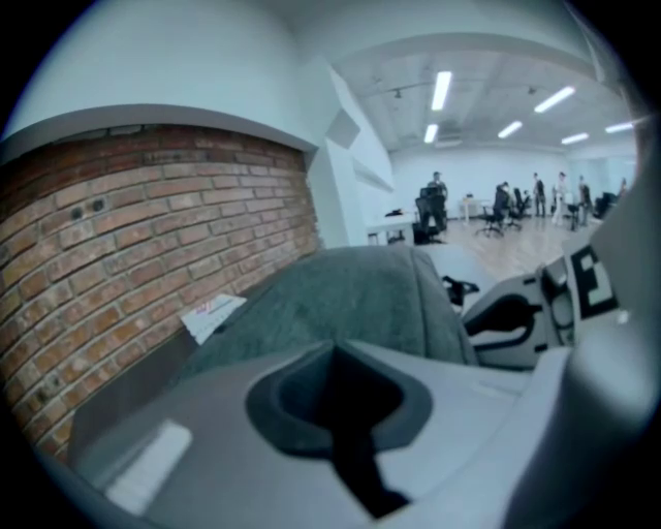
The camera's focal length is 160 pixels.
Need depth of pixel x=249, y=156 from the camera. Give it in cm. 58 cm
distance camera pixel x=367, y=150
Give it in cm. 186 cm
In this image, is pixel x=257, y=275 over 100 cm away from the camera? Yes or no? no
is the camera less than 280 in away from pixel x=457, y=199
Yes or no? yes
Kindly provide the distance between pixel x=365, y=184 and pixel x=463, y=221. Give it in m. 3.82 m
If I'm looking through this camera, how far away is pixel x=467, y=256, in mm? 430 mm
